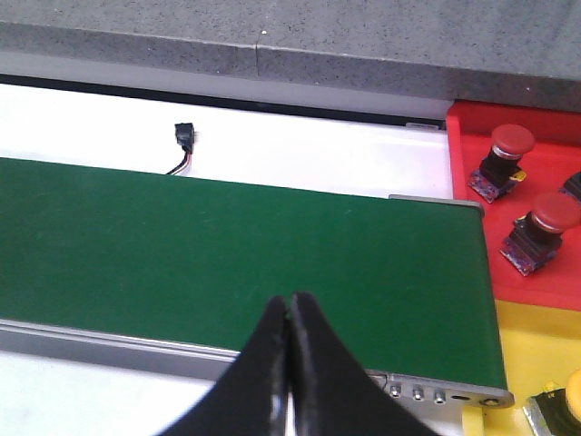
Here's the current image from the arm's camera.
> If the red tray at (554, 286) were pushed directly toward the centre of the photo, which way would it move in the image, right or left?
left
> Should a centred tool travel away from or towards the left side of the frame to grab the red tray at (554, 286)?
away from
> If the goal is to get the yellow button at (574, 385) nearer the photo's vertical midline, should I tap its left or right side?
right
